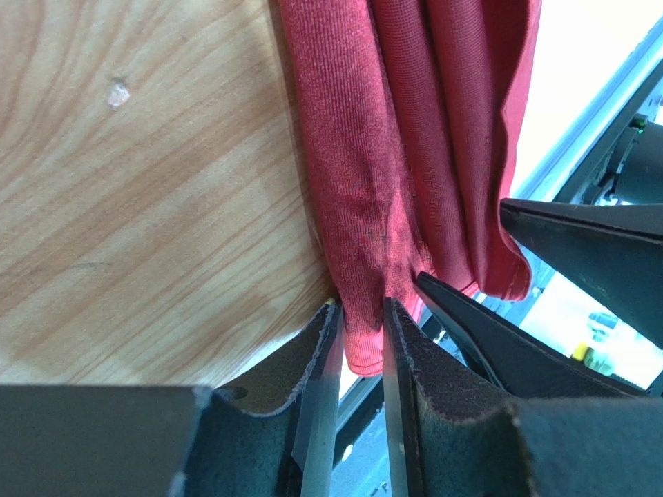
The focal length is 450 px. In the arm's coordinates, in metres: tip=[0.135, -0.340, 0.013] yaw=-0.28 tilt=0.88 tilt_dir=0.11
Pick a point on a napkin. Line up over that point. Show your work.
Napkin: pixel (404, 125)
Spot straight below the gripper: (361, 310)
Error right in the picture ≈ 0.019 m
Error up in the picture ≈ 0.057 m
Picture right, in the arm's axes = (cos(yaw), sin(yaw)) = (cos(-0.28), sin(-0.28)) = (0.961, -0.276)
Picture up, in the arm's axes = (-sin(yaw), cos(yaw)) = (0.276, 0.961)
Move = error right × picture right + error up × picture up = 0.019 × (0.961, -0.276) + 0.057 × (0.276, 0.961) = (0.034, 0.050) m
New position = tip + move = (0.135, -0.340) + (0.034, 0.050) = (0.169, -0.290) m
Distance to move = √(0.034² + 0.050²) = 0.060 m
Lined up before moving (within 0.02 m)? 0.060 ≥ 0.02, so no
